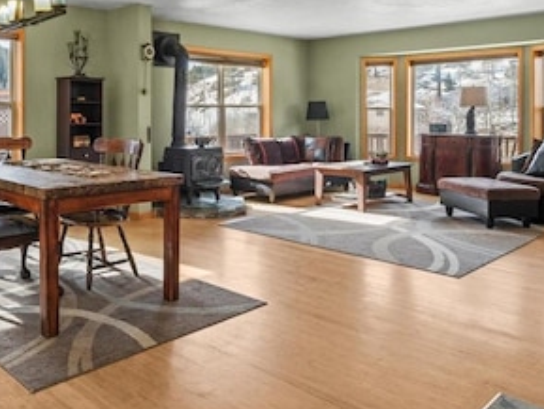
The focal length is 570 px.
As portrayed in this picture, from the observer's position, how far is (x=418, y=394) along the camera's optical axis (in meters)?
2.59

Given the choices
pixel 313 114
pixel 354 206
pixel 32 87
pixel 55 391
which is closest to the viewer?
pixel 55 391

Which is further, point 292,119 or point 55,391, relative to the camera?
point 292,119

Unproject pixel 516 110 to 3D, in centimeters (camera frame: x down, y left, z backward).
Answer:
(-131, -319, -815)

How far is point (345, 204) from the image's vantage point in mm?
7443

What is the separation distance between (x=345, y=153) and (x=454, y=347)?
234 inches

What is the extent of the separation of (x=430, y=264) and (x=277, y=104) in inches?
194

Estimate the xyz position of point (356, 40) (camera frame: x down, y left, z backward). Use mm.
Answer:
(-2573, -1279, -8940)

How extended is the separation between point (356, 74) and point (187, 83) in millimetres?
3034

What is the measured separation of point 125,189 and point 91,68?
11.9 ft

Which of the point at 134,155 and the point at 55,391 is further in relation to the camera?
the point at 134,155

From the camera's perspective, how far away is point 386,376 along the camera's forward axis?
2.75m

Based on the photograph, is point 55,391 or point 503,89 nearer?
point 55,391

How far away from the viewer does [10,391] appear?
91.7 inches

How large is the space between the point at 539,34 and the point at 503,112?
1243 mm

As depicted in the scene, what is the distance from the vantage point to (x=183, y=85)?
6.98 metres

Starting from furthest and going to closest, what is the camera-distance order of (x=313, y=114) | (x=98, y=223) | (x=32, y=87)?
(x=313, y=114)
(x=32, y=87)
(x=98, y=223)

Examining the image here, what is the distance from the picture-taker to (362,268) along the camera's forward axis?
14.8 feet

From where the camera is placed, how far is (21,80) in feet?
17.9

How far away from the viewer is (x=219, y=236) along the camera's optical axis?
542 cm

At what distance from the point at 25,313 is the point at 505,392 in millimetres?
2400

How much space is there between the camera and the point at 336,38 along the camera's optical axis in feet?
30.1

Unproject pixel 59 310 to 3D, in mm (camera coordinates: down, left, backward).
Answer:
(589, 1200, -3124)
